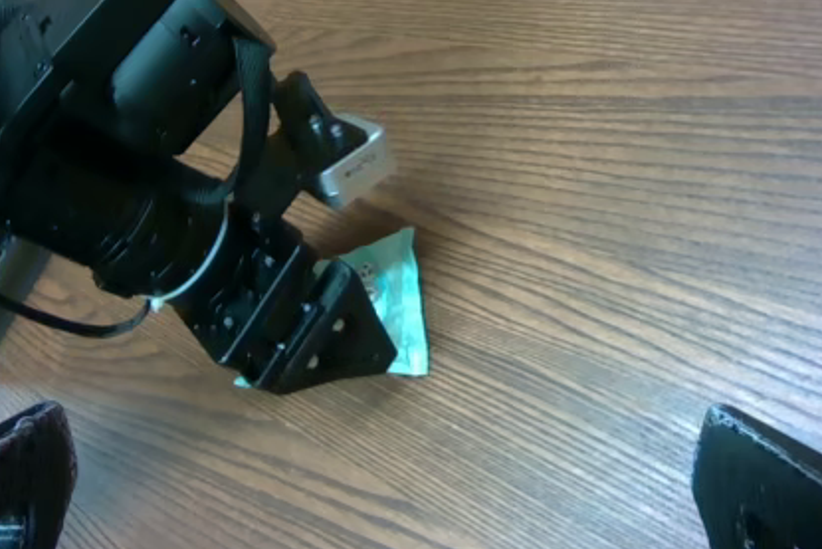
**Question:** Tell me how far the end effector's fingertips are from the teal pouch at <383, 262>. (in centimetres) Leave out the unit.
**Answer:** 31.0

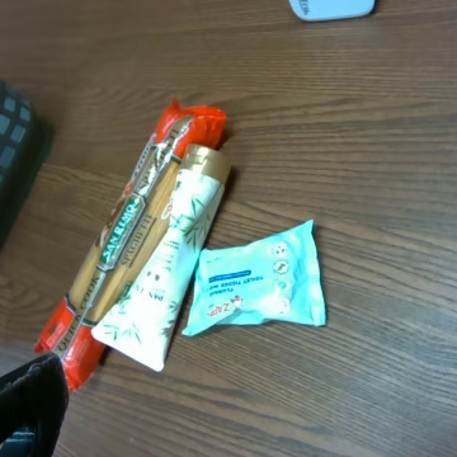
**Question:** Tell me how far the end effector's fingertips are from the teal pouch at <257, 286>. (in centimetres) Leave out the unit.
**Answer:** 24.6

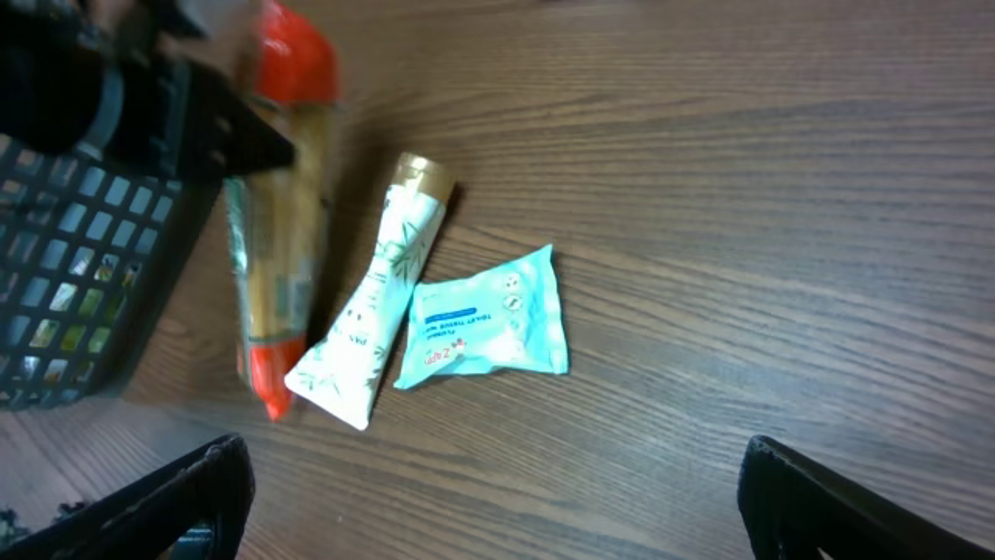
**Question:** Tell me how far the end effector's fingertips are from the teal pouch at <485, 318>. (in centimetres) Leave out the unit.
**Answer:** 24.8

